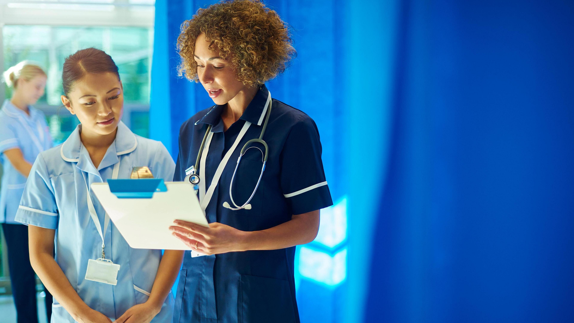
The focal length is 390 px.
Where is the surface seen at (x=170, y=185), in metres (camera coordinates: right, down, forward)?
(-0.25, 0.05, 0.84)

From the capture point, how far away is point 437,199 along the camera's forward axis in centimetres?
186

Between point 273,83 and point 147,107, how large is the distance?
3.72 feet

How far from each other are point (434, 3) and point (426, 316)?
1483 mm

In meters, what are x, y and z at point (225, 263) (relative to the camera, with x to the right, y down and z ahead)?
(-0.17, 0.28, 1.09)

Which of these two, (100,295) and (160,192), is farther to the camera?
(100,295)

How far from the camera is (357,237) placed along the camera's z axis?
195cm

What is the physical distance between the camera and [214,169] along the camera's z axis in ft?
3.69

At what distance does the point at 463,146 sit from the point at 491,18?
1.96 ft

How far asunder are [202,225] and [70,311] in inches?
26.2

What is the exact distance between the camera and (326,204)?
1.10 meters

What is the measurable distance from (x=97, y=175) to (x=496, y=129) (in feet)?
5.56

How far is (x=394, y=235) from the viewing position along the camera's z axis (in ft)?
6.31

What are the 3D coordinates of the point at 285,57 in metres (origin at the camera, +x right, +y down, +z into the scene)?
(-0.01, -0.32, 1.22)

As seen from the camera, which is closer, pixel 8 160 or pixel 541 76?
pixel 541 76

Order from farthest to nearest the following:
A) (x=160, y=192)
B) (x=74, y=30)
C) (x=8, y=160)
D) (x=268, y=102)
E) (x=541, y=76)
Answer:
(x=74, y=30) > (x=8, y=160) > (x=541, y=76) > (x=268, y=102) > (x=160, y=192)

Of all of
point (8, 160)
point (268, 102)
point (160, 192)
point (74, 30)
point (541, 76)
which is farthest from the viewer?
point (74, 30)

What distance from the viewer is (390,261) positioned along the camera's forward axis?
193cm

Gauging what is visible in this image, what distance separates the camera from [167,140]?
202cm

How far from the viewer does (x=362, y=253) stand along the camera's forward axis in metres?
1.93

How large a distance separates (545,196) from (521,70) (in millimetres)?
589

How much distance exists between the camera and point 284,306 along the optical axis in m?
1.10

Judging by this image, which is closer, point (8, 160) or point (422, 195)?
point (422, 195)
